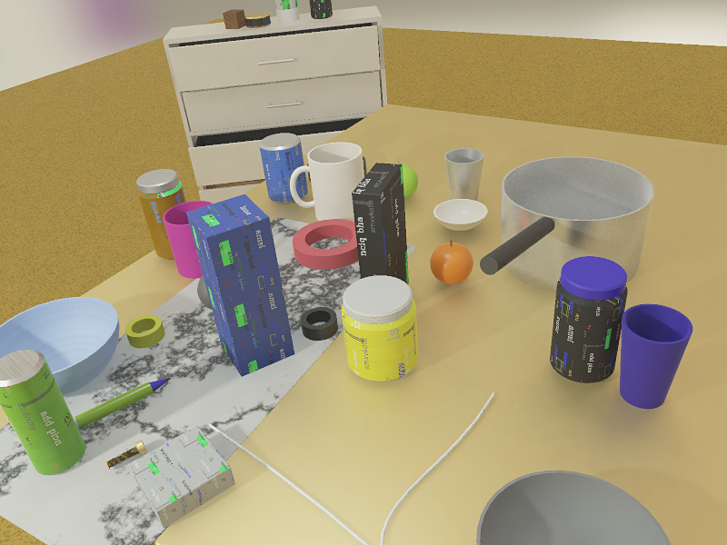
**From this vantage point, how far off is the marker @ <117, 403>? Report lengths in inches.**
29.2 inches

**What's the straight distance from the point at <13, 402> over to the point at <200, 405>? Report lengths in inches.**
7.8 inches

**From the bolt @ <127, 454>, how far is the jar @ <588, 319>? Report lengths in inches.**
19.9 inches

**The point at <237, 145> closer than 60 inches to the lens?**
No

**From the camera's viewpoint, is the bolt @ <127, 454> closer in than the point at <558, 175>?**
Yes

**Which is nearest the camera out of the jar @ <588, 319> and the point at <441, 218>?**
The jar @ <588, 319>

